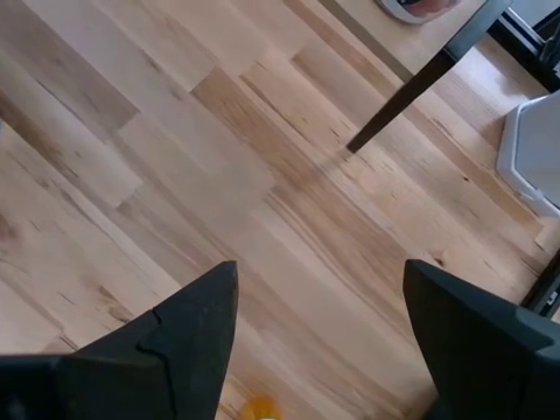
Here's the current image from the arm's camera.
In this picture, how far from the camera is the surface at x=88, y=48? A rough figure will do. roughly 0.35 metres
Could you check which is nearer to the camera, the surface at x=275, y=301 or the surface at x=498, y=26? the surface at x=275, y=301
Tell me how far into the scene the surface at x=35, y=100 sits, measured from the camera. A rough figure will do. roughly 0.34 metres
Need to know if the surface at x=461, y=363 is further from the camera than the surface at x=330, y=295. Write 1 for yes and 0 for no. 0
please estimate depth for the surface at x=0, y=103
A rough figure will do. roughly 0.34 metres
